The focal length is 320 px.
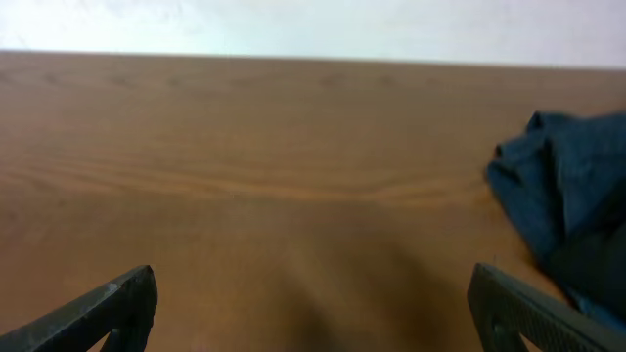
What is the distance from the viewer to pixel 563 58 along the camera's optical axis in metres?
0.539

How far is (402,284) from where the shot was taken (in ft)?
0.798

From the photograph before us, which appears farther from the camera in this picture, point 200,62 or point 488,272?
point 200,62

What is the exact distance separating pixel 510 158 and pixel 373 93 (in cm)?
22.1

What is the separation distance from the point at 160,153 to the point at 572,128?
1.353 ft

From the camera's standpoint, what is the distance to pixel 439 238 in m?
0.275

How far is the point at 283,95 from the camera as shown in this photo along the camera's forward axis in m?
0.465

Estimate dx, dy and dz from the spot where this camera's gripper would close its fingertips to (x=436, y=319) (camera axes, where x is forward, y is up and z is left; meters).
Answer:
(0.128, -0.067, -0.090)

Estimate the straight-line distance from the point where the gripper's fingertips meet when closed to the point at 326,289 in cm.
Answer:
15.4

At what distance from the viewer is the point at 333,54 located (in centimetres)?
55.8

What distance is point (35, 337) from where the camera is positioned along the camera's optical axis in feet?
0.191

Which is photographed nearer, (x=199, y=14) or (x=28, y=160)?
(x=28, y=160)

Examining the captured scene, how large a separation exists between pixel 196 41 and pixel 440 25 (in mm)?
417

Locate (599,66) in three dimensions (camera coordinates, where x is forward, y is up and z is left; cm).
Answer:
(54.4, 18.8, -50.0)

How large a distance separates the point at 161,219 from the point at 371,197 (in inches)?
7.80

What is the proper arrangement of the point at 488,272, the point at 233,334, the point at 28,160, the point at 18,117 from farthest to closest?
1. the point at 18,117
2. the point at 28,160
3. the point at 233,334
4. the point at 488,272

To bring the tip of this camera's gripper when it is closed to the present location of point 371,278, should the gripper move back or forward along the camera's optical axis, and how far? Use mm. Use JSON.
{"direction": "forward", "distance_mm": 152}

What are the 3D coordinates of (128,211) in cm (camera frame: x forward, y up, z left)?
(29.6, -3.5, 17.0)

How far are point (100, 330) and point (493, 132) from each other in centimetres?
44.0

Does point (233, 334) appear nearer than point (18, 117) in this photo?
Yes

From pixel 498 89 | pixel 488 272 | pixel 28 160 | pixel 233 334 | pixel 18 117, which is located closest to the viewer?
pixel 488 272

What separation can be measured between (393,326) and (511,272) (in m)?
0.111

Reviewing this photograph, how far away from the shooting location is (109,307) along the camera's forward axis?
0.075 metres

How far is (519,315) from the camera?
0.234 feet

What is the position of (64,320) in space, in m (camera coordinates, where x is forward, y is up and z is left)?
(0.064, -0.030, 0.050)

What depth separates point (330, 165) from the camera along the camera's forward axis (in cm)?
34.8

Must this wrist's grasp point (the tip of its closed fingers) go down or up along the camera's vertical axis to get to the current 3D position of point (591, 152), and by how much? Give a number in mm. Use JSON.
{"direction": "up", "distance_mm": 54}
